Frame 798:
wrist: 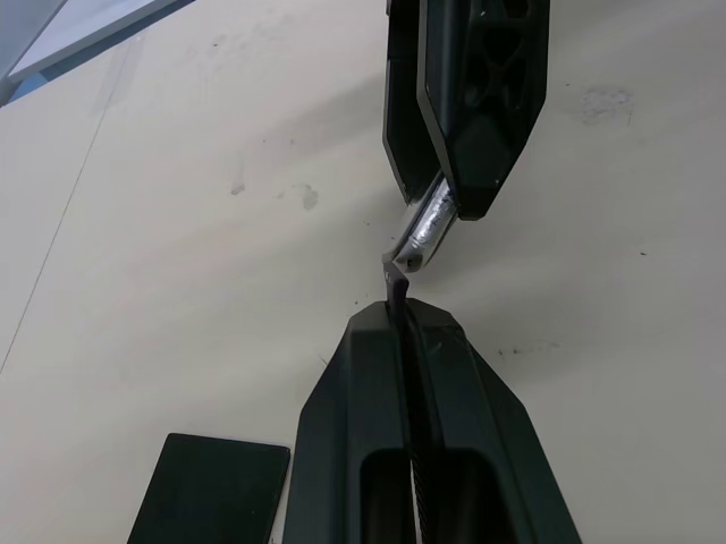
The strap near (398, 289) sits 3.5 inches from the camera.
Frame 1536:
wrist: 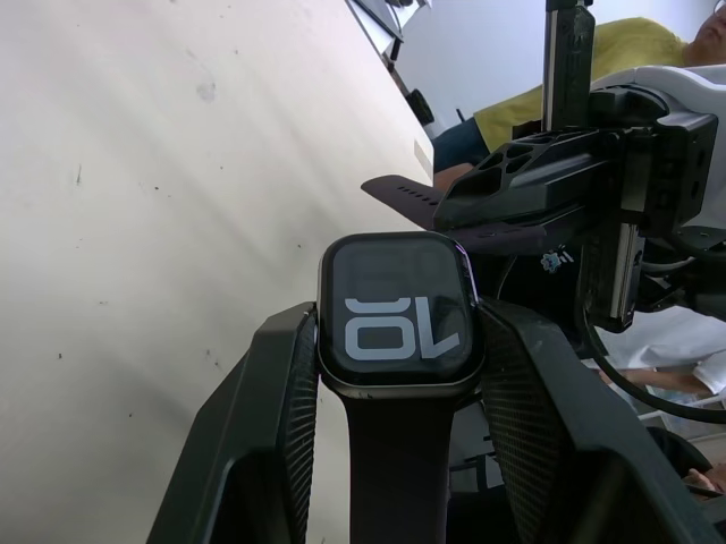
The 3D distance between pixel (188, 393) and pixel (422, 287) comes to 3.1 inches.
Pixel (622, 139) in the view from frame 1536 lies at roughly 5.4 inches from the camera.
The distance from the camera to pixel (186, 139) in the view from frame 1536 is 7.0 inches.
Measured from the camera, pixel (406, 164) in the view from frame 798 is 5.3 inches away.
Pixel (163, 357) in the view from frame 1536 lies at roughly 5.1 inches from the camera.
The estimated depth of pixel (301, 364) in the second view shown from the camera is 3.0 inches.
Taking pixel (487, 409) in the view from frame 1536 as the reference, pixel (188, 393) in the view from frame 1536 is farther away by 1.7 inches.
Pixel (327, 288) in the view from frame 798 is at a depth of 7.4 inches.
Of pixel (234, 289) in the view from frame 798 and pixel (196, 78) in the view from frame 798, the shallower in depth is pixel (234, 289) in the view from frame 798.
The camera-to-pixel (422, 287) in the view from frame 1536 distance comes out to 3.8 inches.
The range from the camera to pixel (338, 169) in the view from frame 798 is 9.1 inches.
